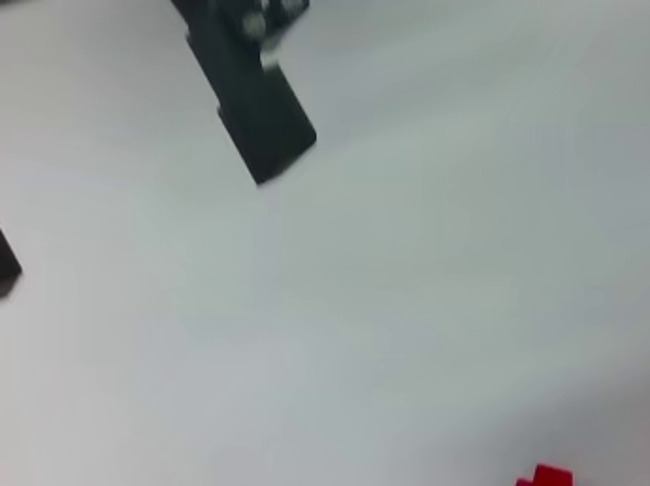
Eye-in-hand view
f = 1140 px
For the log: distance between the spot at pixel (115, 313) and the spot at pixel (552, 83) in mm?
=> 148 millimeters
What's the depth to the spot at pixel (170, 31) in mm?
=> 382 millimeters
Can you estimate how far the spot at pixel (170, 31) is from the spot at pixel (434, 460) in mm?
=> 172 millimeters
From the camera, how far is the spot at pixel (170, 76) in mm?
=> 373 millimeters
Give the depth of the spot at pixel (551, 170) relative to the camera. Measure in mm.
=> 331 millimeters
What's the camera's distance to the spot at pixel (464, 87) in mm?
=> 350 millimeters
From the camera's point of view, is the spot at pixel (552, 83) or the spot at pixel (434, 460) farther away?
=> The spot at pixel (552, 83)
